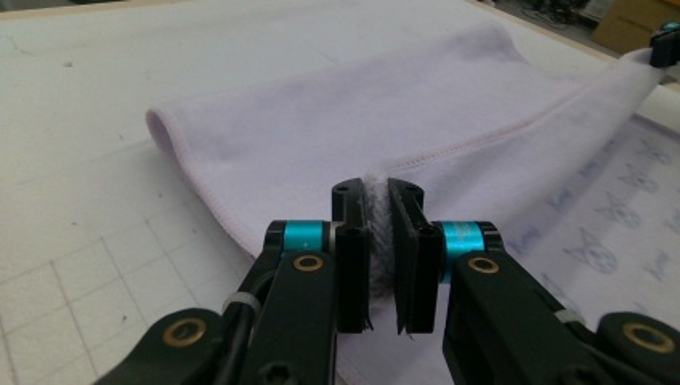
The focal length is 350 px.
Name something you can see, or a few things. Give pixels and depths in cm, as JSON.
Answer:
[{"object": "cloth", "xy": [345, 127], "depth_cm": 23.8}]

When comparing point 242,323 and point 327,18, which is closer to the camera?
point 242,323

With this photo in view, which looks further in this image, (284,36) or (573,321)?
(284,36)

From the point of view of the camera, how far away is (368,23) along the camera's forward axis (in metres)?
0.401

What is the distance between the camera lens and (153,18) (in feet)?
1.080

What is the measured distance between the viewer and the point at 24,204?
0.550 feet

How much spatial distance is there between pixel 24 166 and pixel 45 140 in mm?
22

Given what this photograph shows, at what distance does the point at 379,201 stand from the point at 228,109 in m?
0.146

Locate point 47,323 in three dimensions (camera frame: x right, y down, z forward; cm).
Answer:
(-11.2, 5.0, 13.3)

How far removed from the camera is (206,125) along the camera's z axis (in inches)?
7.94

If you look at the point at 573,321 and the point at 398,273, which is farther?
the point at 398,273

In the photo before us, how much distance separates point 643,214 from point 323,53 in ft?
0.925

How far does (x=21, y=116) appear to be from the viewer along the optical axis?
21.0 cm

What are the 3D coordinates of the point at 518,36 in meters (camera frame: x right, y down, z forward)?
(0.234, -0.205, 0.452)

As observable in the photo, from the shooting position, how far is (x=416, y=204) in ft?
0.306

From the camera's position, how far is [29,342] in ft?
0.417

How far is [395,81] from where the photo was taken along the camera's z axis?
0.293 metres

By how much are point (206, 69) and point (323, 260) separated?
0.257m
